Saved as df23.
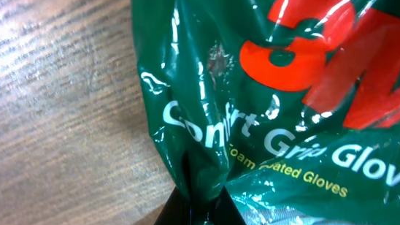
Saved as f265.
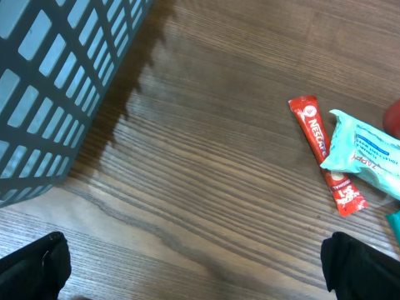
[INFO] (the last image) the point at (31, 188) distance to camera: 9.4 in
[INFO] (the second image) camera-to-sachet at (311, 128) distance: 12.8 in
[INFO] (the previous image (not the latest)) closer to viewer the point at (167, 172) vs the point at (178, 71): the point at (178, 71)
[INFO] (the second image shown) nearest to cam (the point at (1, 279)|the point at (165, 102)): the point at (1, 279)
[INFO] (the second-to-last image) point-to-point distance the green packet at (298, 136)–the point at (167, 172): 2.0 in
